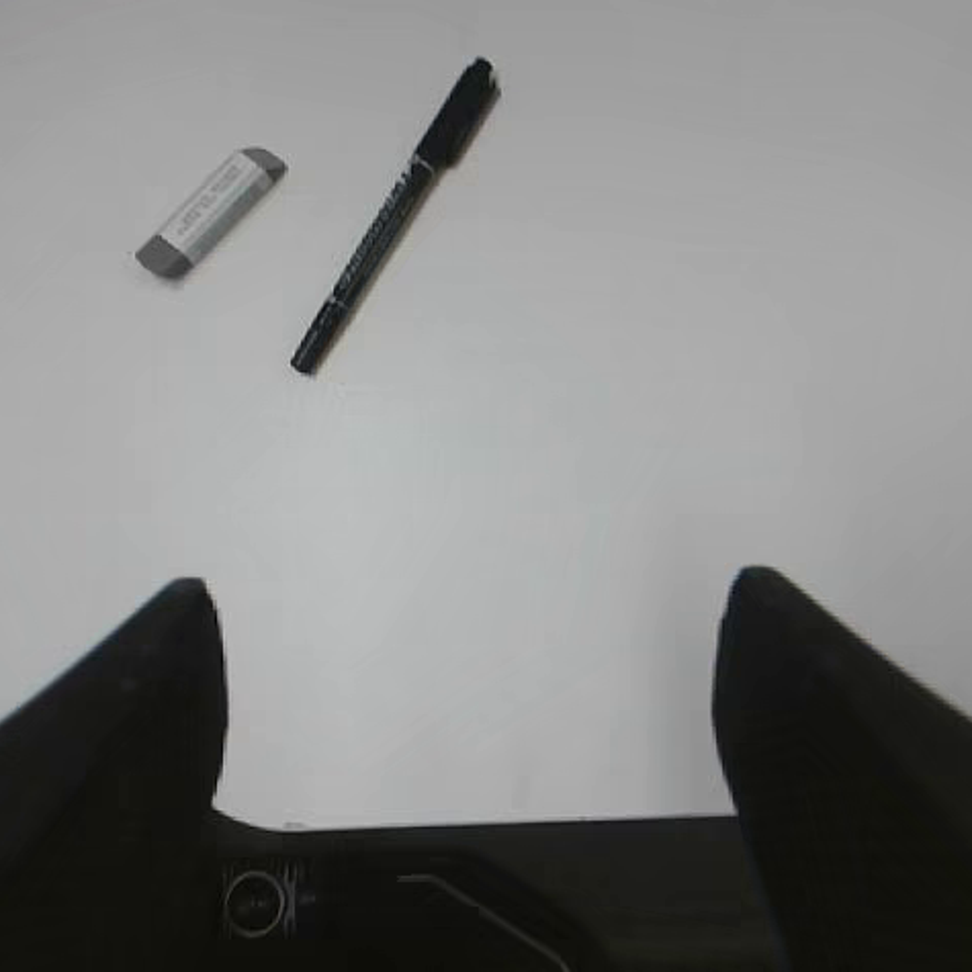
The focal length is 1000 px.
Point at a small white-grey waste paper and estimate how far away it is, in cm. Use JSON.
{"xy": [236, 185], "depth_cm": 37.3}
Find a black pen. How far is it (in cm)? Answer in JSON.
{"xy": [459, 117], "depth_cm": 37.2}
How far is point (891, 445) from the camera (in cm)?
32.4
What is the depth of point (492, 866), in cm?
30.6
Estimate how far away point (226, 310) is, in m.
0.368
